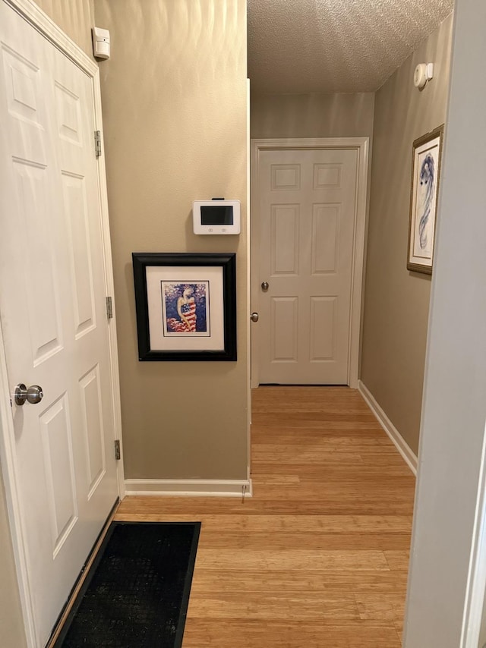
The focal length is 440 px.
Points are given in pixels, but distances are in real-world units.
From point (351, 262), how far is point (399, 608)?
9.00 feet

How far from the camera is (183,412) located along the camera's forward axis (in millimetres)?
2336

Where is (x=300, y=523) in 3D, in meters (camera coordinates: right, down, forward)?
(0.29, 1.00, 2.21)

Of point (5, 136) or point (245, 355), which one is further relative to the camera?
point (245, 355)

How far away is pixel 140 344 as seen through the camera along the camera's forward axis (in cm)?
225

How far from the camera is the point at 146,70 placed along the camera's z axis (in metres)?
2.00

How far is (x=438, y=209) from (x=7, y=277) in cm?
117

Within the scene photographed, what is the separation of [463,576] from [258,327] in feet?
11.2

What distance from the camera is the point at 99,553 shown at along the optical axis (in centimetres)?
199

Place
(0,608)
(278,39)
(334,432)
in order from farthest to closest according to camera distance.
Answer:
(334,432)
(278,39)
(0,608)

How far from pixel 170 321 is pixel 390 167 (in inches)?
80.0

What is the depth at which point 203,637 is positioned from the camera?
157 centimetres

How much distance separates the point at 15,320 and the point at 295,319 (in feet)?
9.62

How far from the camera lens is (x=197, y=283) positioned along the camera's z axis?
2.18 meters

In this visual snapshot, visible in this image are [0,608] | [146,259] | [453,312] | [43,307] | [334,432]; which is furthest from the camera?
[334,432]

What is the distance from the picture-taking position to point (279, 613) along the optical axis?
66.0 inches

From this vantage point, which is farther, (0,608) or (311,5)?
(311,5)

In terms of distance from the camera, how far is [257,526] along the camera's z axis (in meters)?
2.18

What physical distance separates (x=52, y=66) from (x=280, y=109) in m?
2.41

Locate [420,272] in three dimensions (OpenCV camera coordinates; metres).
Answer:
(1.04, -0.30, 2.58)

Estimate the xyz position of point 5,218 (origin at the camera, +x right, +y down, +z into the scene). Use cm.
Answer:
(-69, -31, 129)

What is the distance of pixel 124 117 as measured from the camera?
6.70ft

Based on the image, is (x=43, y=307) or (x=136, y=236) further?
(x=136, y=236)
